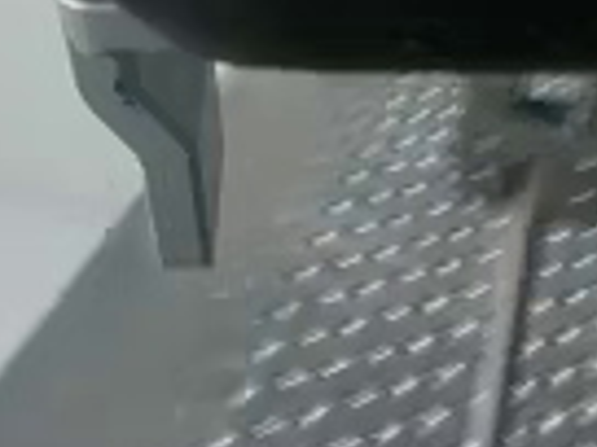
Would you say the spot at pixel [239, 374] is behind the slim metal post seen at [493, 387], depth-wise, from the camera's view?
Yes
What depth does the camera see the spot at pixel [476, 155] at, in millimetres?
253 millimetres, roughly.
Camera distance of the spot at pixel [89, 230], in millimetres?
The camera is 1598 millimetres from the spot at pixel [89, 230].
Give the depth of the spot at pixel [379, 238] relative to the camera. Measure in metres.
About 0.425 metres.
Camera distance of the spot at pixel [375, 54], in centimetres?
The camera is 9.3 centimetres from the spot at pixel [375, 54].
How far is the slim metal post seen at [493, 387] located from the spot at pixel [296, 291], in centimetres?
Just about 12.0 centimetres.
